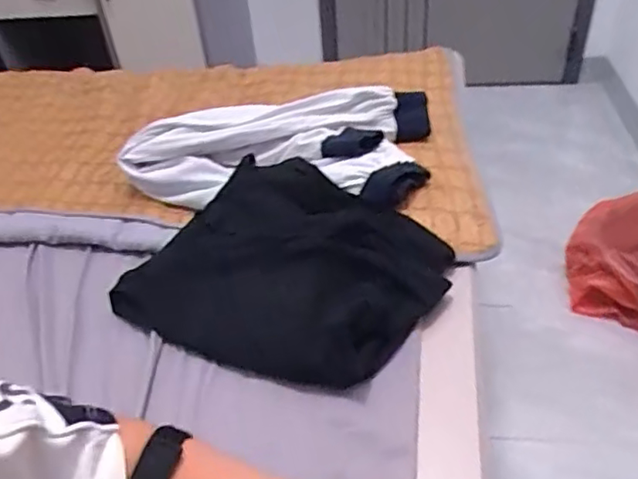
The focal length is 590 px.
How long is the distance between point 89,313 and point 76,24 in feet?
4.371

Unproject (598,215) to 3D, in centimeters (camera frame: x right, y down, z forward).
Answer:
(64.4, -5.4, 135.2)

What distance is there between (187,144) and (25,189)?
0.299 meters

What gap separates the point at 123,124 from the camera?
1019mm

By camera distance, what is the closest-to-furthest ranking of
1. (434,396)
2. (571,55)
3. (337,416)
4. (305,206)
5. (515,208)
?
(337,416)
(434,396)
(305,206)
(515,208)
(571,55)

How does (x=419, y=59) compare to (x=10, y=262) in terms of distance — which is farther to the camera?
(x=419, y=59)

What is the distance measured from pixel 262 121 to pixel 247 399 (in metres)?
0.411

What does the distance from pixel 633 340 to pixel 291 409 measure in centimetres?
95.1

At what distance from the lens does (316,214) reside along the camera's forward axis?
0.733m

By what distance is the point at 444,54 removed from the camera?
109.3 centimetres

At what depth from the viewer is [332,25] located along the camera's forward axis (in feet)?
9.200

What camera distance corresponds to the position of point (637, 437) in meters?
1.101

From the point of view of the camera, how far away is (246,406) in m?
0.583

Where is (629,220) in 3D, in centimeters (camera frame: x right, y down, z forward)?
(65.9, -4.0, 124.3)

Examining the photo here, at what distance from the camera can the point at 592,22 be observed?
218.0 centimetres

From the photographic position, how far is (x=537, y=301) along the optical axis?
1333 mm

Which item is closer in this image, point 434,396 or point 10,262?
point 434,396

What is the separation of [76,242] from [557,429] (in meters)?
0.924

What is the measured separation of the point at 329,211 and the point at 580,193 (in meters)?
1.478

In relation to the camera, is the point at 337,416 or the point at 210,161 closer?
the point at 337,416

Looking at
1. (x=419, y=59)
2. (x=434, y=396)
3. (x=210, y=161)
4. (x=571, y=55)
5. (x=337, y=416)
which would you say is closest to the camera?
(x=337, y=416)

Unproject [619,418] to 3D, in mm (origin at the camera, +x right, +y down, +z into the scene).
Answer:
(584, 348, 1141)

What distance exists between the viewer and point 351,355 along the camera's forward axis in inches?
23.46
